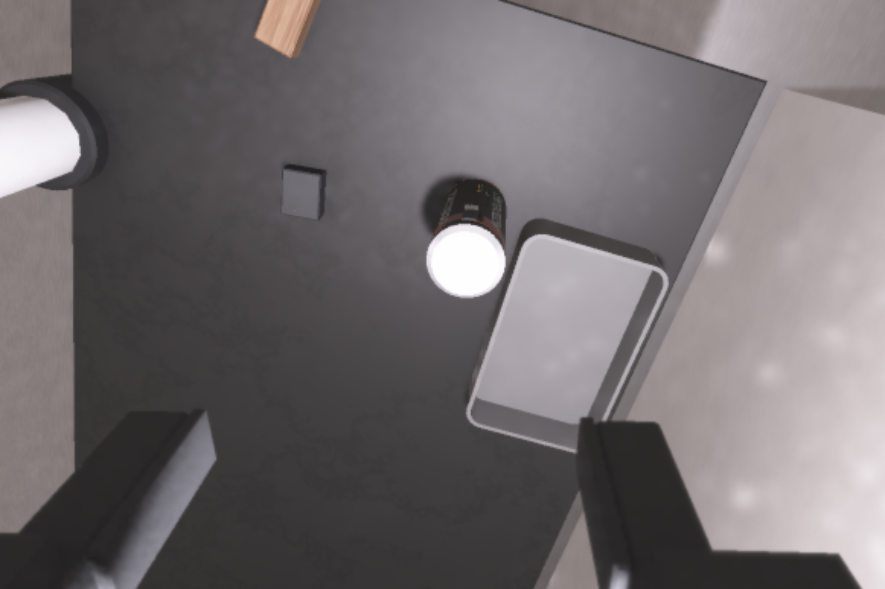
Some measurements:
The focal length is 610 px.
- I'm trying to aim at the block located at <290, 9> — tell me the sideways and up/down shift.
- 131 mm to the left and 72 mm up in the gripper frame.
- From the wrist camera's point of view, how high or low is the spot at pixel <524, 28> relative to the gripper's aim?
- About 60 mm up.
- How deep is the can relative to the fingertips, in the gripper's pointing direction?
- Around 295 mm to go.
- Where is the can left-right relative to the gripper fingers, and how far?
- Should be 5 mm to the right.
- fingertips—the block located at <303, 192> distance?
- About 441 mm.
